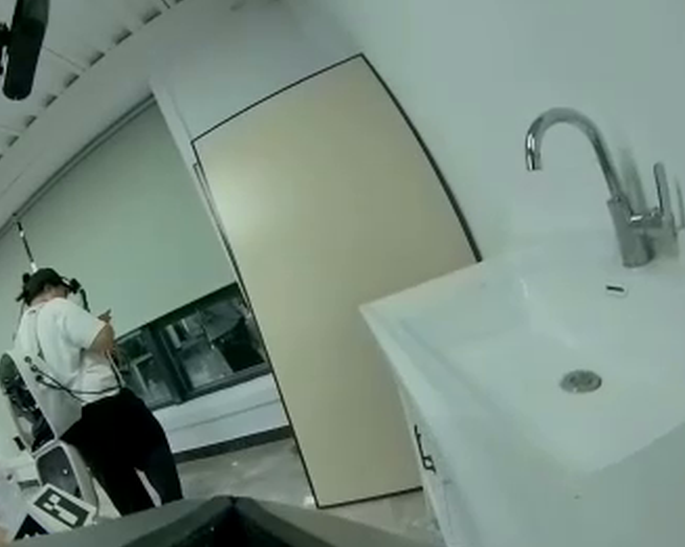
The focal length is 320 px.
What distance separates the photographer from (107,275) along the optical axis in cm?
195.8

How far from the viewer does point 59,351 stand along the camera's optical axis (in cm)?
86.1

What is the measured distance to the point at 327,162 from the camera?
1334 mm

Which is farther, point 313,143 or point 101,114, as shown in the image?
point 101,114

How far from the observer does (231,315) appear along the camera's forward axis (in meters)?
2.096

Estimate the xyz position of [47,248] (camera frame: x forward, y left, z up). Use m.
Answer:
(1.925, 2.394, 0.344)

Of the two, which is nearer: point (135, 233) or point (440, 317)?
point (440, 317)

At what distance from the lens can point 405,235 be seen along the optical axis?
126.0 cm

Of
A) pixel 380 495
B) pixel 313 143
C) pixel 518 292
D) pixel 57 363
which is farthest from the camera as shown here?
pixel 313 143

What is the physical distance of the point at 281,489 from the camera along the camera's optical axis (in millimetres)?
1424

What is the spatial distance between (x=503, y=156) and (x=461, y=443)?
708 mm

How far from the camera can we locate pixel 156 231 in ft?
6.482

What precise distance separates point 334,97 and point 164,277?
1.556 m

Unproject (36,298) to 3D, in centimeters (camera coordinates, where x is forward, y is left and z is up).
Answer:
(94.9, 128.7, -4.5)

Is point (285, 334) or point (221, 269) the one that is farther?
point (221, 269)

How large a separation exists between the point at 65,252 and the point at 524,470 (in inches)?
116.30

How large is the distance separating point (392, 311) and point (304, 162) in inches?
31.07

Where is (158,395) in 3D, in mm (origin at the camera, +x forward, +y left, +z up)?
(2004, 1384, -912)

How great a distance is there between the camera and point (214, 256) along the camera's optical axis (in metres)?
1.991

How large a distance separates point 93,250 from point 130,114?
1.068 metres

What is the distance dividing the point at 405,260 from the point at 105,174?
2.207 metres

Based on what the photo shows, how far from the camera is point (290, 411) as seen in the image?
3.846 feet

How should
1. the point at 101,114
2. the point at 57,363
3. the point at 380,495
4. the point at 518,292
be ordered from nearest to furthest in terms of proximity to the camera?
the point at 518,292 → the point at 57,363 → the point at 380,495 → the point at 101,114
